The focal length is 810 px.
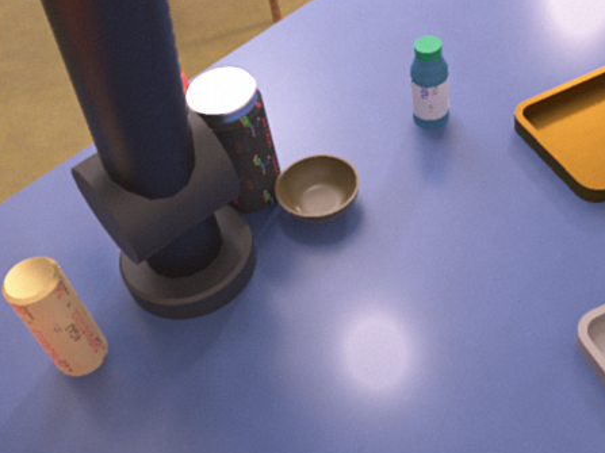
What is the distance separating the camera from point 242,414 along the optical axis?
74.9 centimetres

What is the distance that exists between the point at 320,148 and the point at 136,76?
0.410 m

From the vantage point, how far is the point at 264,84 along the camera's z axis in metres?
1.051

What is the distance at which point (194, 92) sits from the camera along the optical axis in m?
0.820

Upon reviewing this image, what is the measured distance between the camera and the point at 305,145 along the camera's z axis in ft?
3.171

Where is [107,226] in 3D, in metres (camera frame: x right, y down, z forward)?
(-0.187, 0.000, 0.777)

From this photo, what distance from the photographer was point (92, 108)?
61.2cm

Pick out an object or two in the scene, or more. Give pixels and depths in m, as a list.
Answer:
- bowl [317, 187]: 0.914 m
- jar [240, 133]: 0.813 m

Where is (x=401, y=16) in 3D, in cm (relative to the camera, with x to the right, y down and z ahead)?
(13.4, -28.6, 109.9)

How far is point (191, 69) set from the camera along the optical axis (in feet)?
8.015

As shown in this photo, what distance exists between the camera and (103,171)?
2.354 ft

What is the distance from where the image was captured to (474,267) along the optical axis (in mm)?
815
